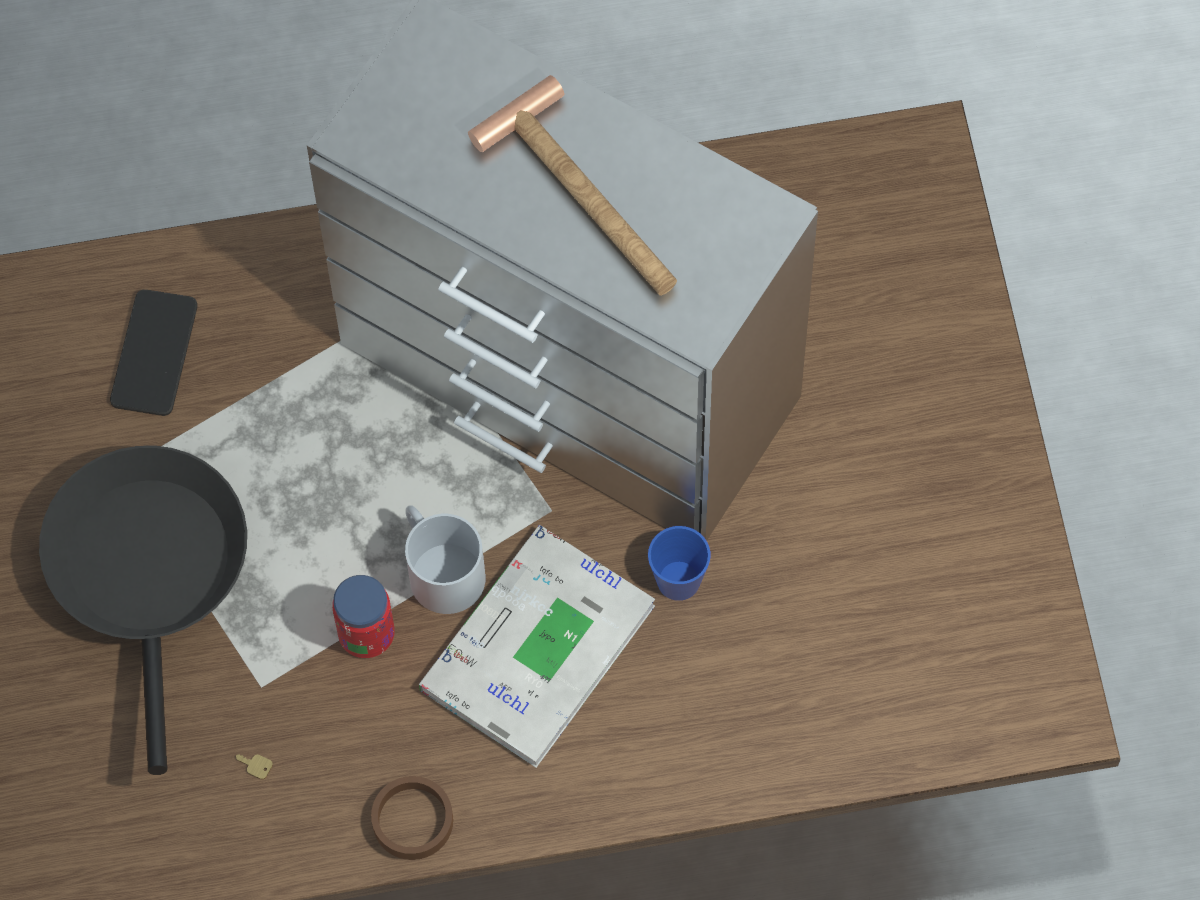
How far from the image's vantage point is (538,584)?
4374 millimetres

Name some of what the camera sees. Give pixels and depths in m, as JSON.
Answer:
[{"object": "mug", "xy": [444, 561], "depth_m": 4.407}, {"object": "hammer", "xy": [569, 175], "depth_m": 4.035}]

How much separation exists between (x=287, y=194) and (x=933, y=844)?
1301 mm

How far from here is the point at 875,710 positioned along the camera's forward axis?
4.334 meters

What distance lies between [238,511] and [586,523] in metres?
0.403

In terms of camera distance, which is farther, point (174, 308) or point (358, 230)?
point (174, 308)

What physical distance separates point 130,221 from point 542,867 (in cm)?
111.4

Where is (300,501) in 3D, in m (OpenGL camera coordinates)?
(-0.350, -0.060, -4.443)

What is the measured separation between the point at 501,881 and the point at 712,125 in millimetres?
1151

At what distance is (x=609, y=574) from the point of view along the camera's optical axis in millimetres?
4378

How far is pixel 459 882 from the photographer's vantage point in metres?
4.978

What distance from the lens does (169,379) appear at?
449.7 cm

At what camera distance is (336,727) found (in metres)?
4.333

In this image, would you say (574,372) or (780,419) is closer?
(574,372)

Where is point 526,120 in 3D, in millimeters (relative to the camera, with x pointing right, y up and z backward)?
(-78, 351, -4060)

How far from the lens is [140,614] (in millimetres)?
4385

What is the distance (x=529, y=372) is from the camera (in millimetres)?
4244
